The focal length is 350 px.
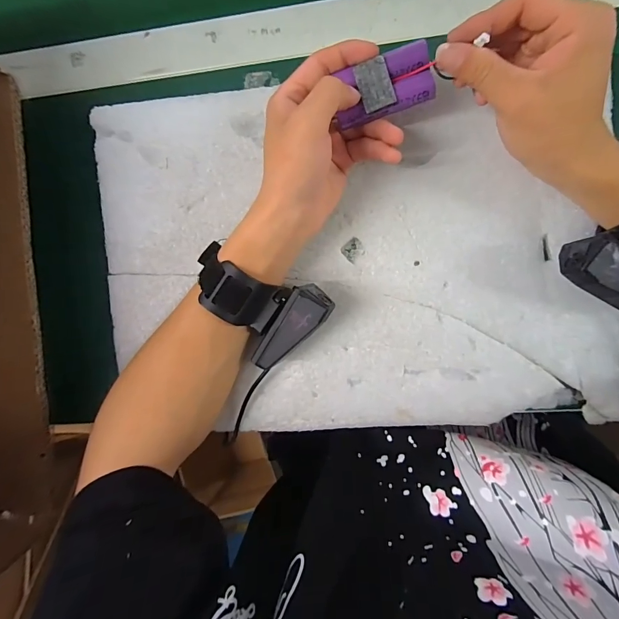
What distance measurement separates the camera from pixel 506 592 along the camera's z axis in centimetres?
18.5

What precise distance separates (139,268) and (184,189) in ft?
0.254

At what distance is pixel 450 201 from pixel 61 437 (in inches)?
16.00

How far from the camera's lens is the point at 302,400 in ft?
0.977

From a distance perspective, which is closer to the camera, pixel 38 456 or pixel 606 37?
pixel 606 37

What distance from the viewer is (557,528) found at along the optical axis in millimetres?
207

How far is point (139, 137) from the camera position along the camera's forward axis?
29.0cm

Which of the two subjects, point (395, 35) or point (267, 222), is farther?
point (395, 35)

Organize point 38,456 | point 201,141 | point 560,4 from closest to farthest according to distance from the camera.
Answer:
point 560,4, point 201,141, point 38,456

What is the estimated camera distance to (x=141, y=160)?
29.2 cm

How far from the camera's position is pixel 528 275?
0.255 m

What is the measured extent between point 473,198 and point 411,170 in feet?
0.171

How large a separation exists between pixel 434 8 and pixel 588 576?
37.9cm

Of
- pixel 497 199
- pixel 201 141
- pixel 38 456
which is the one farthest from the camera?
pixel 38 456

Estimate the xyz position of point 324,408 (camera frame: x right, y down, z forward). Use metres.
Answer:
(0.013, 0.079, 0.297)

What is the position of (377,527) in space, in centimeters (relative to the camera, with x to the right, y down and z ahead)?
(4.8, 14.7, 25.4)

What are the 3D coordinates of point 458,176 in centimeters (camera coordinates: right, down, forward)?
(11.5, -10.3, 25.4)

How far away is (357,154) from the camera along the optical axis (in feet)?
0.790

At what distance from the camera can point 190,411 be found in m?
0.266

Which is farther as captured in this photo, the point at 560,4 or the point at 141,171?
the point at 141,171

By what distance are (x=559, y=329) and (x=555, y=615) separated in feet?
0.557

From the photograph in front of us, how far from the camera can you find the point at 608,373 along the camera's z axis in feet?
0.848

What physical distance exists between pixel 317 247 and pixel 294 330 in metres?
0.072
